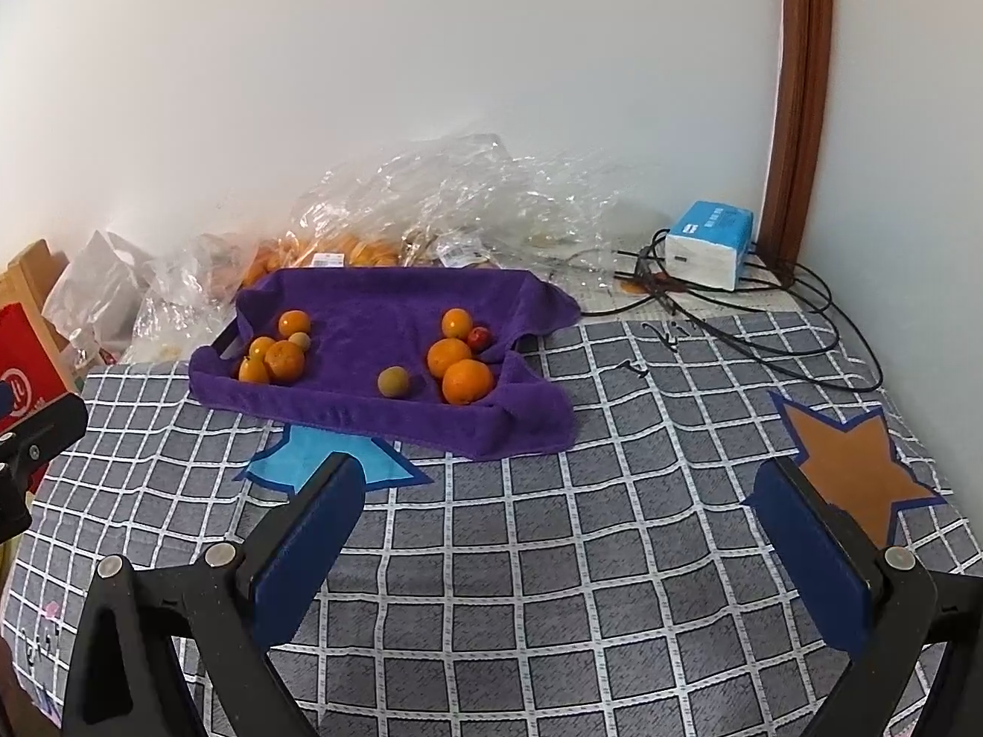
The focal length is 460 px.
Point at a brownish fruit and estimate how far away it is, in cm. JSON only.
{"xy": [284, 358], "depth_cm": 37.2}
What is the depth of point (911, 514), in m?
0.259
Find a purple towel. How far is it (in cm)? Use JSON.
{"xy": [374, 321], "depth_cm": 46.7}
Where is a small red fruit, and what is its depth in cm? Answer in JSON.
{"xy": [478, 338], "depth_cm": 41.8}
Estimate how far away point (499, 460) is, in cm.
33.1
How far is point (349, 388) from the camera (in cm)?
38.3
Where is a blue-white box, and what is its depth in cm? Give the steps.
Position in the image: (706, 247)
Edges: (669, 230), (745, 254)
Span in pixels = sqrt((745 - 669)**2 + (254 - 230)**2) = 80 px
Actual span ~ 9.3 cm
Depth = focal length * actual span / span in pixels = 460 * 9.3 / 80 = 53.5 cm
